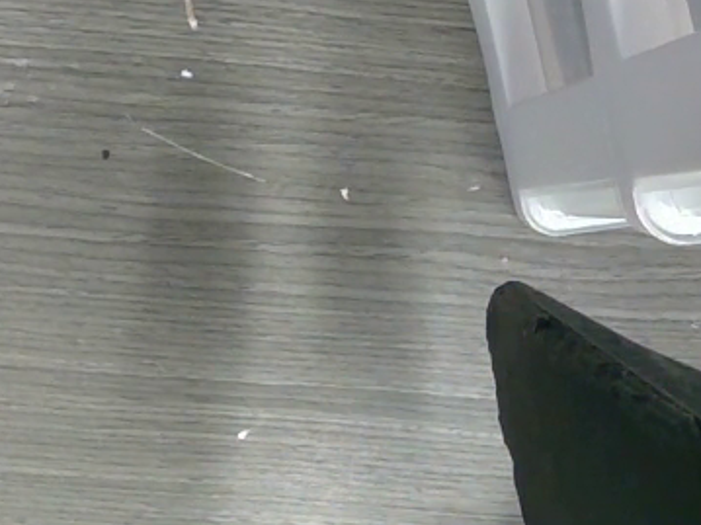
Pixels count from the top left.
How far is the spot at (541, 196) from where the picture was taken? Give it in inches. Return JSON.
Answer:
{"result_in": 8.9}
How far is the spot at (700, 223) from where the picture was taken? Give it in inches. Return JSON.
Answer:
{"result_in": 6.7}
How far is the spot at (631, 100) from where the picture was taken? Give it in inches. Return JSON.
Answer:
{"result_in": 6.6}
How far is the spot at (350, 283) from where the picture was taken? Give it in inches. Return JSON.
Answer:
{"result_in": 9.4}
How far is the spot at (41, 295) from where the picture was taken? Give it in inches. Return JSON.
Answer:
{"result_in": 8.9}
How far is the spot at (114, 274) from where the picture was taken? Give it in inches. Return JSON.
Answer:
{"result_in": 9.0}
